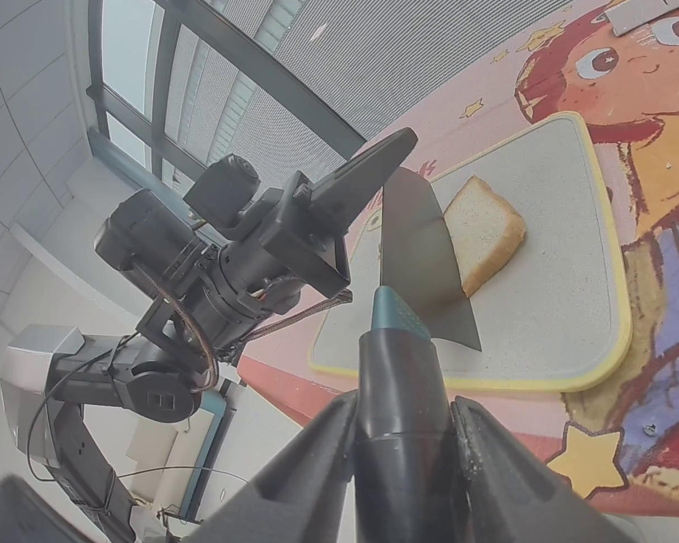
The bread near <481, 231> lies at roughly 15.1cm from the camera.
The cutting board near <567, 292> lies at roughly 9.9cm from the camera.
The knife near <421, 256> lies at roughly 14.8cm from the camera.
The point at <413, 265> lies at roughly 14.0cm from the camera.
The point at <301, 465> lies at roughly 5.9cm from the camera.
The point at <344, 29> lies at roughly 108.8cm from the camera.
